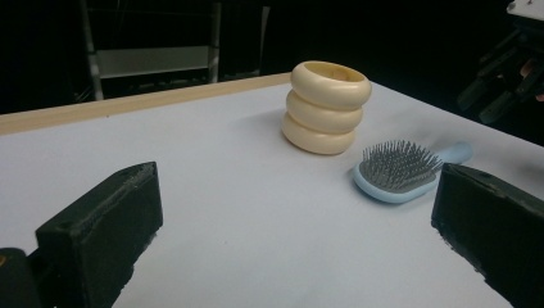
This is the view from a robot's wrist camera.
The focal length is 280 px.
Do you know how wide the cream-coloured holder is, in mm? A rough figure will do.
=> 99 millimetres
